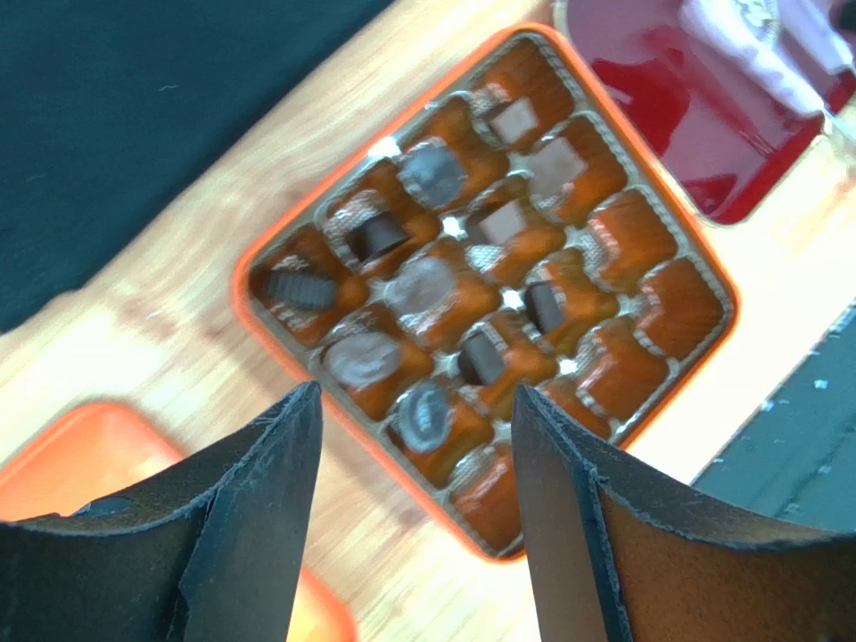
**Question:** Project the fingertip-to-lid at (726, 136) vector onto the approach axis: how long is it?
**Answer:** The forward distance from the fingertips along the gripper's pointing direction to the lid at (726, 136) is 22.7 cm.

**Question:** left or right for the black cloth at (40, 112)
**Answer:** Compared with the jaws, the black cloth at (40, 112) is off to the left.

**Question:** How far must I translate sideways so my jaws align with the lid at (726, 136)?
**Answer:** Lining my fingers up with the lid at (726, 136) takes a sideways move of 18.2 cm to the right.

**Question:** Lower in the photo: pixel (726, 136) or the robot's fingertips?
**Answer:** In the photo, the robot's fingertips appear lower than pixel (726, 136).

